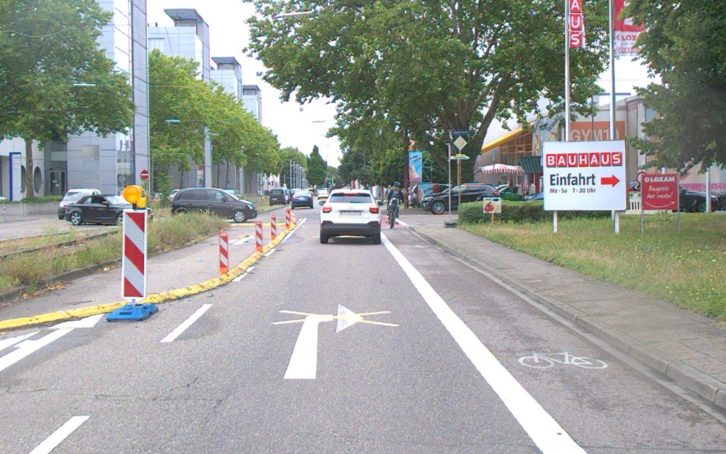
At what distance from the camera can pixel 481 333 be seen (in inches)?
395

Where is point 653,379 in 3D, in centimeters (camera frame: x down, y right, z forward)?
(120, 239, 761)

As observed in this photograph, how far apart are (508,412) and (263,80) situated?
171 feet

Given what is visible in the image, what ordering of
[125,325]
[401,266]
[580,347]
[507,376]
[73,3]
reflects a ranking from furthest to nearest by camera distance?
1. [73,3]
2. [401,266]
3. [125,325]
4. [580,347]
5. [507,376]

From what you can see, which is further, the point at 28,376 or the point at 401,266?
the point at 401,266

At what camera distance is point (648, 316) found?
34.3ft

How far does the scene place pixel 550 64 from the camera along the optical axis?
5069 centimetres

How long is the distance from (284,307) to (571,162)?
1778 cm

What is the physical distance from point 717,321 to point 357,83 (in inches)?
1797

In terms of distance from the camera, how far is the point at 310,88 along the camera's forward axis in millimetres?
53802

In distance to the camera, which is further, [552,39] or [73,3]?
[73,3]

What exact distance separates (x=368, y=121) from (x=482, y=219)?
2767 cm

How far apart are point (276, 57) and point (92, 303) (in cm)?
4304

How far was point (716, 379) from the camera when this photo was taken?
7.16 meters

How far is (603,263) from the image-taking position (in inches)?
597

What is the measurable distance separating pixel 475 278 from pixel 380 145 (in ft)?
134

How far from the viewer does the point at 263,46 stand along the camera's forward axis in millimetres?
55094

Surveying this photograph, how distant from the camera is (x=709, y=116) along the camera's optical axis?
21.3 meters

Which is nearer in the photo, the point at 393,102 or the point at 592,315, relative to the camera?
the point at 592,315

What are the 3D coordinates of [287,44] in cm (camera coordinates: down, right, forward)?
(-1052, -459, 5526)

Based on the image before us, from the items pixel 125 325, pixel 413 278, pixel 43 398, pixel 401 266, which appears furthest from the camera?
pixel 401 266

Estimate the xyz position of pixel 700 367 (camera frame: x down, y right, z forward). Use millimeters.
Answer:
(1110, 2816, 7698)

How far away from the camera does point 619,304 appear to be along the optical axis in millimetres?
11532
